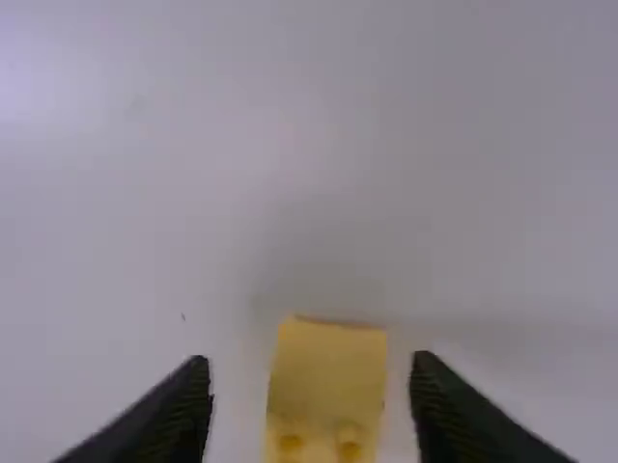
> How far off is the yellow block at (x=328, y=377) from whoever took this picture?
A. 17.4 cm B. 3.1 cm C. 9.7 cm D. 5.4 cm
C.
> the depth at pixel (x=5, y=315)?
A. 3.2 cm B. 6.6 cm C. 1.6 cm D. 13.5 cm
D.
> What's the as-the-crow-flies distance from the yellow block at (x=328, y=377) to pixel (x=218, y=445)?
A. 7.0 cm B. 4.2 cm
A.
